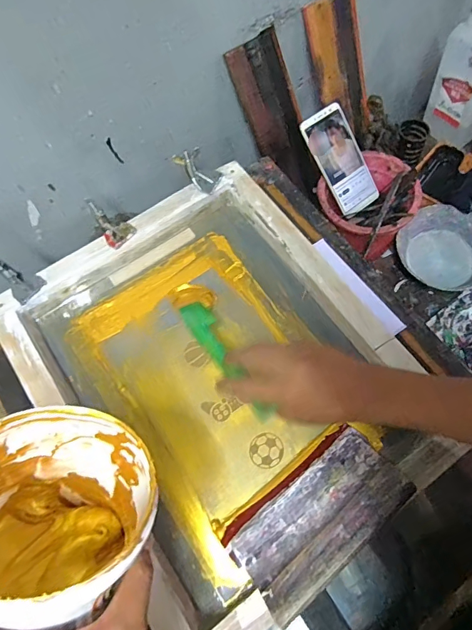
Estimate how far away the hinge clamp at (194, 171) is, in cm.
53.6
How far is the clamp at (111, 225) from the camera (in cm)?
50.8
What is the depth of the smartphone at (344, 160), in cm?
63.7
